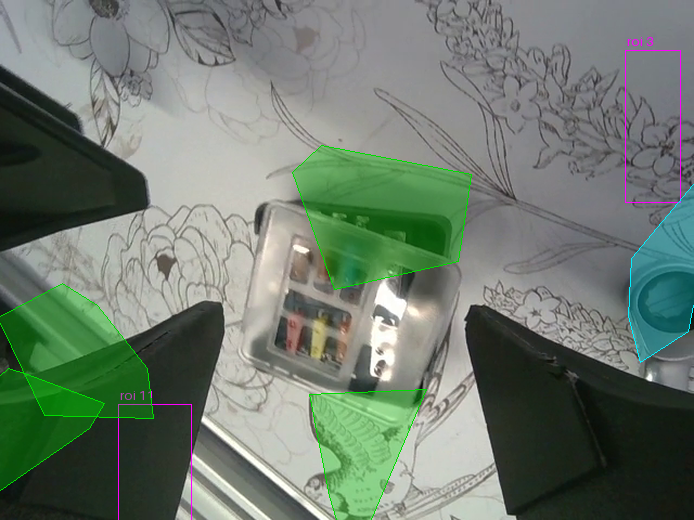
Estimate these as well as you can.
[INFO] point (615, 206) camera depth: 0.180 m
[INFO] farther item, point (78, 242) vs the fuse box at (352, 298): point (78, 242)
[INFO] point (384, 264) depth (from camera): 0.174 m
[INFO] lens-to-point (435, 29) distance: 0.190 m
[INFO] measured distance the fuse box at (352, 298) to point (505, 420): 0.085 m
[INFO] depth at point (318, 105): 0.213 m
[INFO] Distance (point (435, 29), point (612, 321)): 0.153 m
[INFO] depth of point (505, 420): 0.114 m
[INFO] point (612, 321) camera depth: 0.189 m
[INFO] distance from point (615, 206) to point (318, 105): 0.144 m
